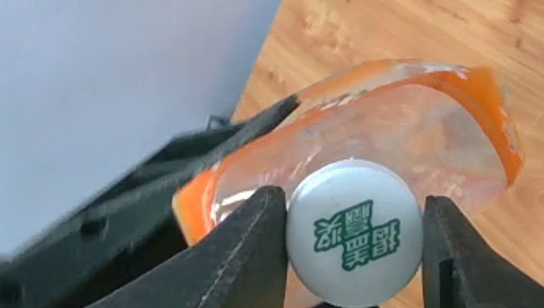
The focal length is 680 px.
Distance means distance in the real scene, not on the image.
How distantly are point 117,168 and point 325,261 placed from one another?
2.381 feet

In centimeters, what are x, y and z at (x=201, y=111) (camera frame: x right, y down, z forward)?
(-8.3, -5.3, 84.9)

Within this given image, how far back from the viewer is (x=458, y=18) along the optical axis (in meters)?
0.56

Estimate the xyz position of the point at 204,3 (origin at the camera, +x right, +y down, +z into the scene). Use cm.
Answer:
(-7.4, -17.0, 77.8)

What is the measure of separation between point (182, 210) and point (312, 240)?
84mm

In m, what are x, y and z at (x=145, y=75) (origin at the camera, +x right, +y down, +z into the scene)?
(-0.139, -0.090, 0.794)

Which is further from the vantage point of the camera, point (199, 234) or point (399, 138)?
point (199, 234)

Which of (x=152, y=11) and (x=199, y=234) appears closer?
(x=199, y=234)

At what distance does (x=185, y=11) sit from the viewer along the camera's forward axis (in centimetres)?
77.3

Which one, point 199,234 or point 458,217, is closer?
point 458,217

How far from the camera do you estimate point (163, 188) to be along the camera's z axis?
0.24 meters

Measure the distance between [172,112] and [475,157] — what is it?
67.9 centimetres

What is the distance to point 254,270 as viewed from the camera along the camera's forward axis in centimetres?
11.3

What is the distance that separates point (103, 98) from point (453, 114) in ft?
2.16

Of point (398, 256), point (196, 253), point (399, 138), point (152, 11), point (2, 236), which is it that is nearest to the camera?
point (196, 253)

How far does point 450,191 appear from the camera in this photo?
17.5 centimetres

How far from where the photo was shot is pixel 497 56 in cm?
51.6

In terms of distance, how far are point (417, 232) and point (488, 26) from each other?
0.43 m

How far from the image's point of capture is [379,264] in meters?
0.14

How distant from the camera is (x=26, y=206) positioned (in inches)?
32.16

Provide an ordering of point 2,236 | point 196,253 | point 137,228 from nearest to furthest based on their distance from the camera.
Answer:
1. point 196,253
2. point 137,228
3. point 2,236

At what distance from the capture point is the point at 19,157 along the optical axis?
783 millimetres
